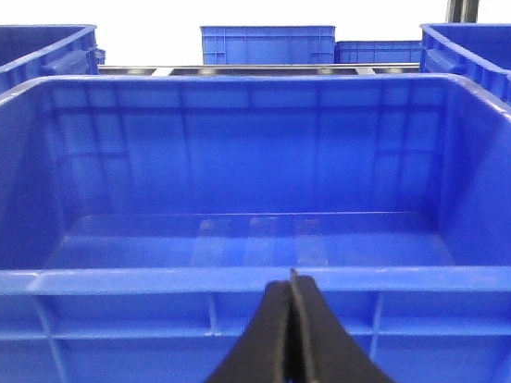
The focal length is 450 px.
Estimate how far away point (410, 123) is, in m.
0.479
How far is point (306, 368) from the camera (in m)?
0.076
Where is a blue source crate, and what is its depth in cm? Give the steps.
Location: (228, 45)
Edge pixels: (203, 45), (334, 45)
Apparent size = 334 − 203 = 131 px
Physical size ≈ 42.6 cm
Distance = focal length × physical size / apparent size = 450 × 42.6 / 131 = 146.3 cm
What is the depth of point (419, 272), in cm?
18.6
